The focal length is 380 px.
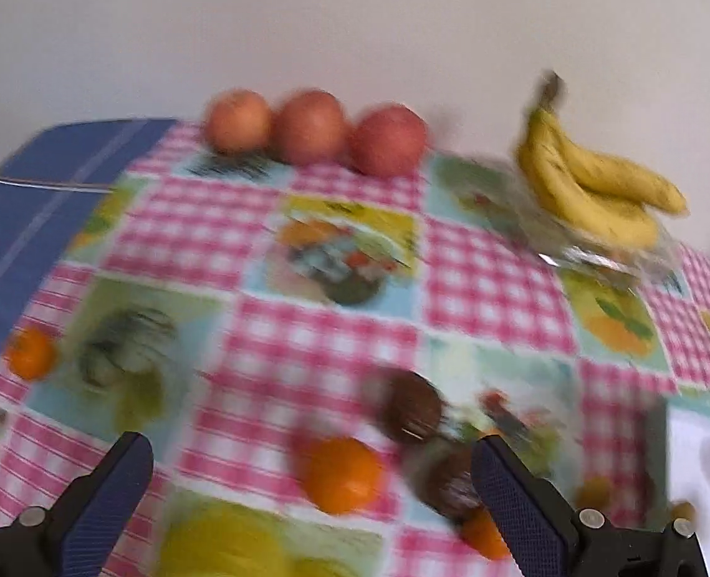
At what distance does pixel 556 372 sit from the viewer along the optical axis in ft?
0.778

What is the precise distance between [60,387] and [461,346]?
0.866 ft

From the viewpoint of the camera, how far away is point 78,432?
0.169 meters

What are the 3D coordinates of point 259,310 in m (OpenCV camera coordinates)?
(-0.062, 0.014, 0.242)

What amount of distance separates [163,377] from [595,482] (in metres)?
0.275

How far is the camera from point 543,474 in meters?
0.194

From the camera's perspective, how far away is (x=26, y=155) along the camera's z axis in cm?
36.5

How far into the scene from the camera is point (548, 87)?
25.6 cm

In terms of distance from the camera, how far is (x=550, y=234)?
28.3cm

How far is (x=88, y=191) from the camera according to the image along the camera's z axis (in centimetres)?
31.3

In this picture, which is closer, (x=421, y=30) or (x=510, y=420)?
(x=510, y=420)

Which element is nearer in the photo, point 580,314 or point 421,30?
point 580,314

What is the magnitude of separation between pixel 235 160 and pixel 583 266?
346mm

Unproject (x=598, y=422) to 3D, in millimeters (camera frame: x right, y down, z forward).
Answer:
(174, 88, 218)

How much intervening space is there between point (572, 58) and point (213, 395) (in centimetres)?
45.8

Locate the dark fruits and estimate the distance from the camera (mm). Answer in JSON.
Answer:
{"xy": [411, 406], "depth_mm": 186}

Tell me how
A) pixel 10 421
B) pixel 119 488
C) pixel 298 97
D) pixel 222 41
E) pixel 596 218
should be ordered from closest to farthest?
pixel 119 488
pixel 10 421
pixel 596 218
pixel 298 97
pixel 222 41

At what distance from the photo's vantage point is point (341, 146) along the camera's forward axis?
1.145 ft
